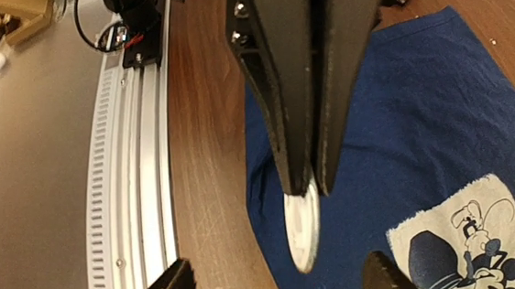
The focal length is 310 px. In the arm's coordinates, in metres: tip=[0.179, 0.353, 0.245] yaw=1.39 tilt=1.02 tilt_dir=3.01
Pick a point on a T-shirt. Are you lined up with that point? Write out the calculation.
T-shirt: pixel (449, 184)
Spot straight below the gripper: (299, 285)
Offset right in the picture: about 0.181 m
Offset up in the picture: about 0.094 m
Picture right, in the arm's axes = (cos(yaw), sin(yaw)) = (cos(1.39), sin(1.39)) = (0.180, 0.984)
Picture up, in the arm's axes = (-sin(yaw), cos(yaw)) = (-0.984, 0.180)
Move = offset right * picture right + offset up * picture up = 0.181 * (0.180, 0.984) + 0.094 * (-0.984, 0.180) = (-0.060, 0.195) m
New position = tip + move = (0.179, 0.353) + (-0.060, 0.195) = (0.119, 0.548) m
Distance to move = sqrt((-0.060)^2 + 0.195^2) = 0.204 m
Lined up (within 0.02 m)? 0.204 >= 0.02, so no
